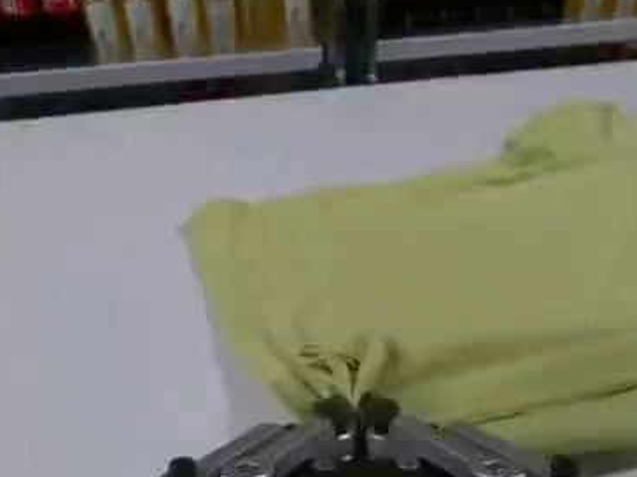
Taking pixel x=534, y=341 as the reference, pixel x=532, y=55 is farther away by 114 cm.
Going straight from pixel x=585, y=109 to pixel x=466, y=9 covers 72 cm.
Pixel x=399, y=245 is at a depth of 38 cm.
